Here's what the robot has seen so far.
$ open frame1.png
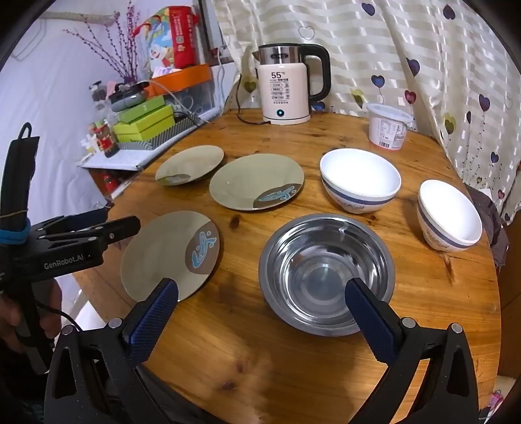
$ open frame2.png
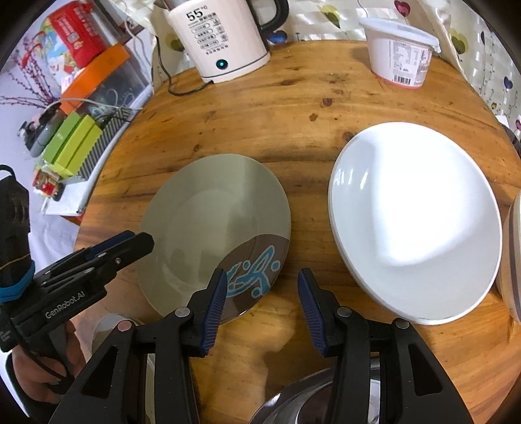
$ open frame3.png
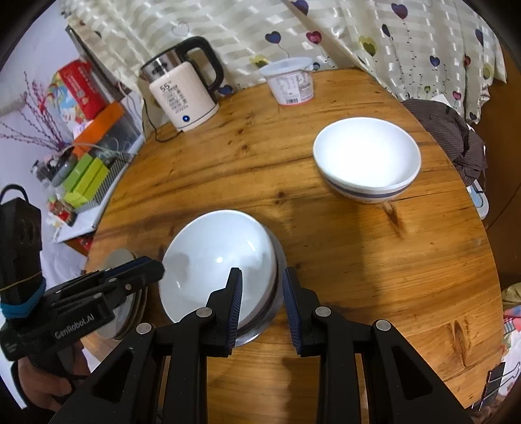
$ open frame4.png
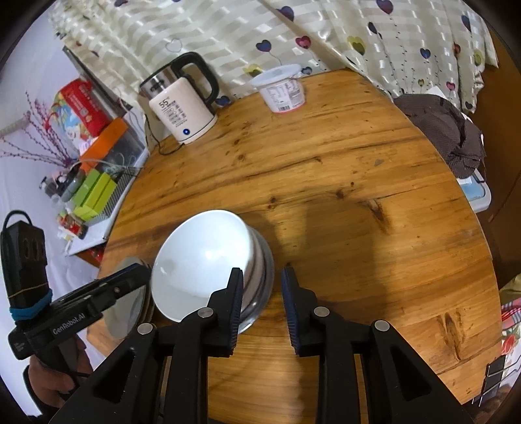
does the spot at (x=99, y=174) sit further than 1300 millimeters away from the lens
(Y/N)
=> N.
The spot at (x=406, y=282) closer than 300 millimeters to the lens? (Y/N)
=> Y.
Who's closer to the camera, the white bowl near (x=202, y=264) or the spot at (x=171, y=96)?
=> The white bowl near (x=202, y=264).
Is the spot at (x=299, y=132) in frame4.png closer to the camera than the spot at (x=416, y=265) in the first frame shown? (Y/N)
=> N.
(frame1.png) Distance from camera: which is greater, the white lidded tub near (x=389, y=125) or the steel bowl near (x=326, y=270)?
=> The white lidded tub.
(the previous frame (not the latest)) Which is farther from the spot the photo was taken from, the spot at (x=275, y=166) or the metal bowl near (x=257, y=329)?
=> The spot at (x=275, y=166).
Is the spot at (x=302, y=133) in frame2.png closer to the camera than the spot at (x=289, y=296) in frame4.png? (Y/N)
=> N.
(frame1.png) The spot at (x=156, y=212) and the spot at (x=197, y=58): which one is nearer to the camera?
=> The spot at (x=156, y=212).
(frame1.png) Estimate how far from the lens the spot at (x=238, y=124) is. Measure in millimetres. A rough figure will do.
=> 554 millimeters.
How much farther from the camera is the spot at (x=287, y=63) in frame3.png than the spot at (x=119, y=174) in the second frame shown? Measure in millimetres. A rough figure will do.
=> 49 millimeters.
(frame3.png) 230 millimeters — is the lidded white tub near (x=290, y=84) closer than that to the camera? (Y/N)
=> N.
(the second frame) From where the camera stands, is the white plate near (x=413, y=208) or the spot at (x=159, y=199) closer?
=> The white plate near (x=413, y=208).
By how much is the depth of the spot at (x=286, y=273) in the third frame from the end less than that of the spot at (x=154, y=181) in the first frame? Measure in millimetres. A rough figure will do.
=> 249 millimeters.
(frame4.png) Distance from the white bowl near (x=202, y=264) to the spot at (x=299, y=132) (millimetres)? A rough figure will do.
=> 283 millimeters.
